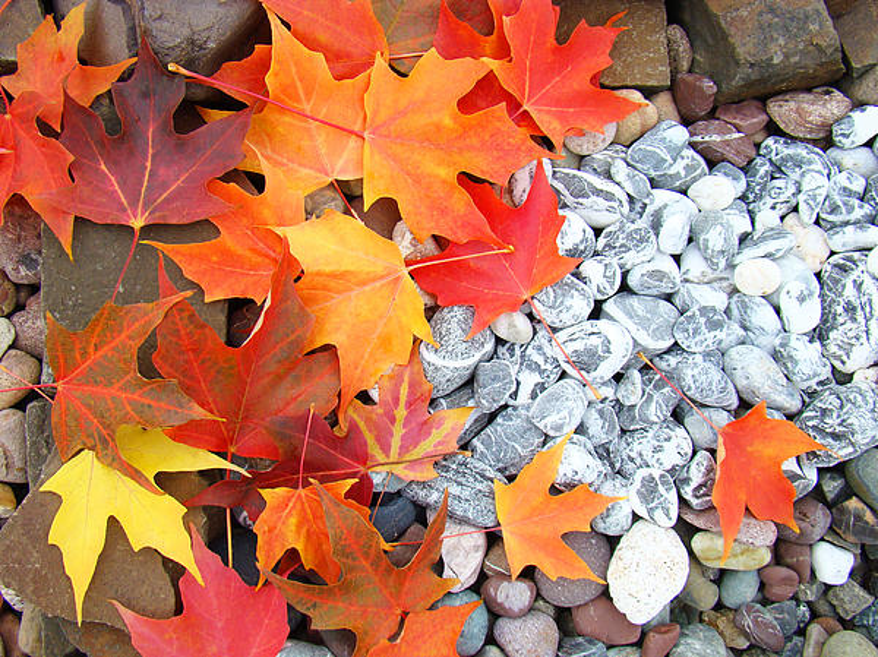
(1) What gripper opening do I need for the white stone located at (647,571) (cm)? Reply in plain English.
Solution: Side to side, the width of the white stone located at (647,571) is about 4.6 cm.
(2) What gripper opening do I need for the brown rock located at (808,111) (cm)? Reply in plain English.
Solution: Side to side, the width of the brown rock located at (808,111) is about 3.1 cm.
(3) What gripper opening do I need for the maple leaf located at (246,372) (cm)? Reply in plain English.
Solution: Side to side, the width of the maple leaf located at (246,372) is about 10.9 cm.
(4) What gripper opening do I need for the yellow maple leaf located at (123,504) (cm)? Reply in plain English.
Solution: Side to side, the width of the yellow maple leaf located at (123,504) is about 8.9 cm.
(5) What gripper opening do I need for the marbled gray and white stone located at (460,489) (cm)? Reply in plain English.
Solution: Side to side, the width of the marbled gray and white stone located at (460,489) is about 3.6 cm.
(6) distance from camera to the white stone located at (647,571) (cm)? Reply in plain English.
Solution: The white stone located at (647,571) lies at roughly 55.4 cm from the camera.
